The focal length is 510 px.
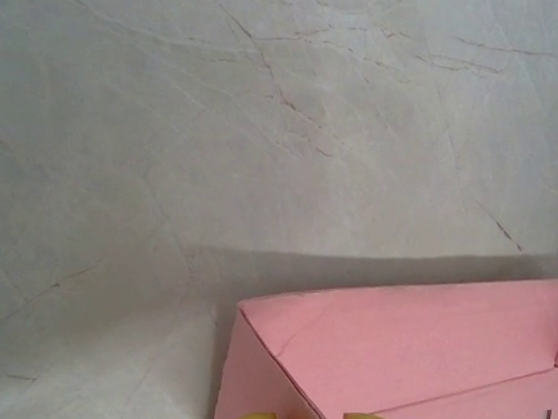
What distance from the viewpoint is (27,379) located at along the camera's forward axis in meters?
0.100

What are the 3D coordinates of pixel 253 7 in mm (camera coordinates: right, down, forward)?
(-6, -45, 116)

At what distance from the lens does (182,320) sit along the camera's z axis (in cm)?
11.5

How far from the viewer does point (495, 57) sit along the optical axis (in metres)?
0.156

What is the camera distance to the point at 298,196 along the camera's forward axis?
0.415ft

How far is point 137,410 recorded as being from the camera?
0.366 ft

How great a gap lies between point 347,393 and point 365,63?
0.089 m

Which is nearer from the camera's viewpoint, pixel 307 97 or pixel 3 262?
pixel 3 262

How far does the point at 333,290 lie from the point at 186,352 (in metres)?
0.039

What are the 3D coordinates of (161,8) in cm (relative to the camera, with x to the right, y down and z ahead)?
(-2.4, -4.0, 10.7)

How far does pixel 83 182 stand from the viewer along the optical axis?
4.02 inches

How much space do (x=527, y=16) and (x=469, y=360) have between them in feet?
0.368

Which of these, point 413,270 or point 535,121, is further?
point 535,121

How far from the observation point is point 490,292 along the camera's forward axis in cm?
15.6

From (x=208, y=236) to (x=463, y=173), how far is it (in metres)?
0.084

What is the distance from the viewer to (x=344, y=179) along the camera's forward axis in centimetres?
13.3

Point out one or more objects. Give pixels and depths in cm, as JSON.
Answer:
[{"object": "back wall", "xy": [416, 337], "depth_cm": 14.5}]

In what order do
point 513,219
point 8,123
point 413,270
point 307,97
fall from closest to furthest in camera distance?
point 8,123, point 307,97, point 413,270, point 513,219
